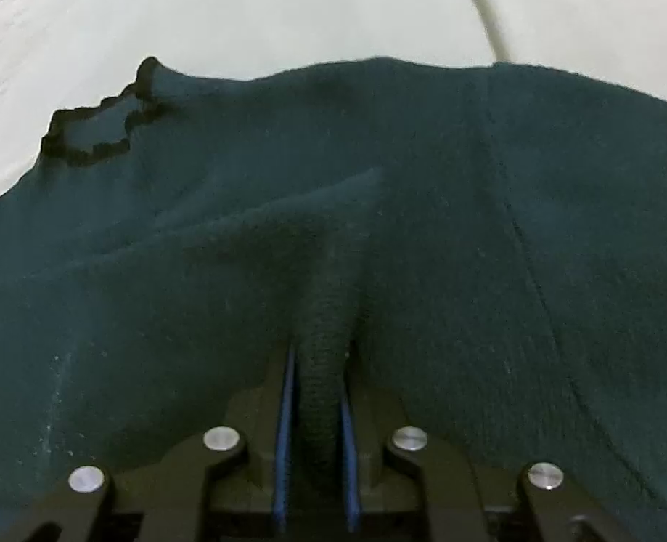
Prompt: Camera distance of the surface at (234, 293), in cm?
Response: 14.2cm.

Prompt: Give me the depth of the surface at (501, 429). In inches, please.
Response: 4.1in.

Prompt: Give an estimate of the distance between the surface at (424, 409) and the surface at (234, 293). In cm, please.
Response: 7.0cm.

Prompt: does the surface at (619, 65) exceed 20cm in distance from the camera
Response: Nope.

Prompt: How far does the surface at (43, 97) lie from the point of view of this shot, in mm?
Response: 288mm.

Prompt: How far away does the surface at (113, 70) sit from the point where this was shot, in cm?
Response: 25.2cm.

